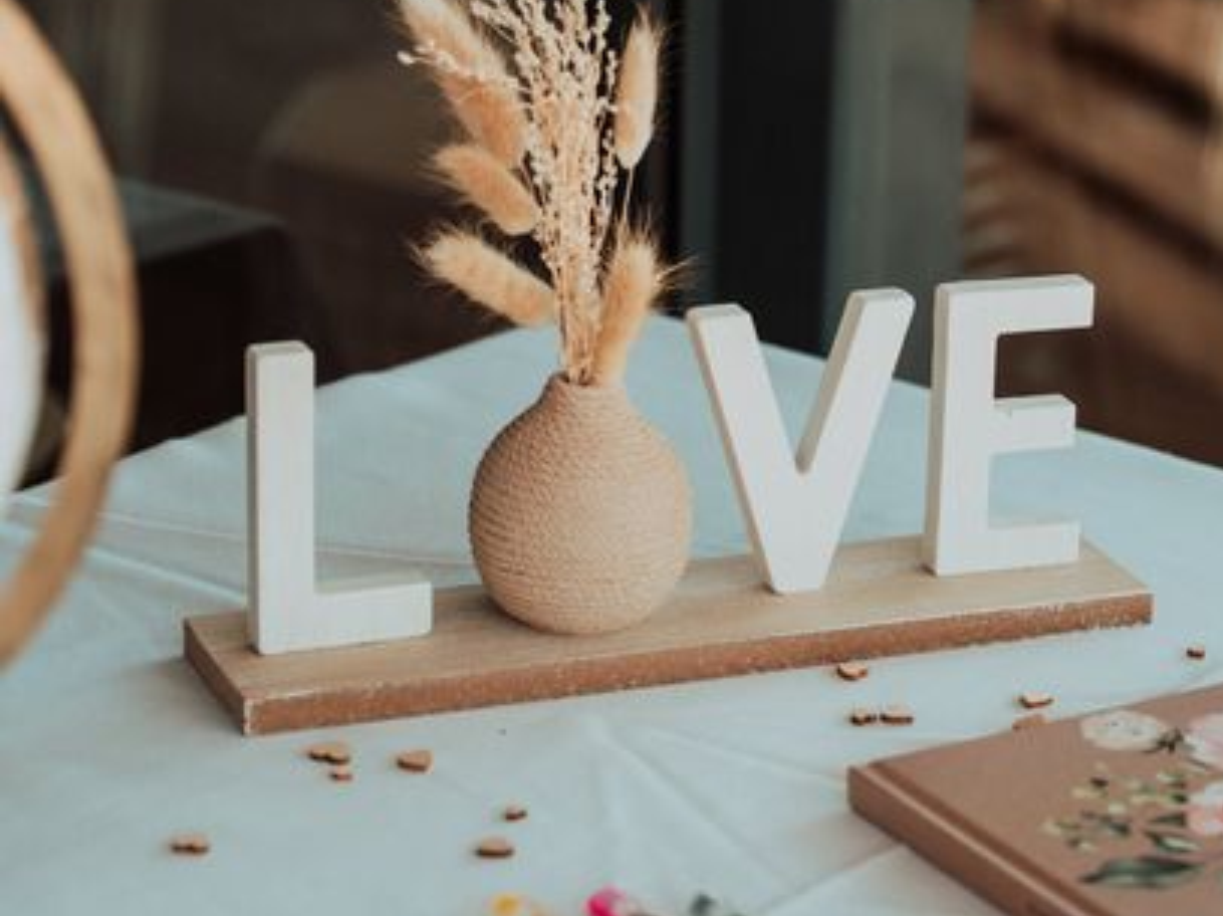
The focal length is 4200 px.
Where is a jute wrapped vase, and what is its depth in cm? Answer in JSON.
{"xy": [579, 513], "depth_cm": 125.9}
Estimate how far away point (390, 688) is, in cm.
124.0
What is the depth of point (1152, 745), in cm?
121.4
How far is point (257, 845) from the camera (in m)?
1.159
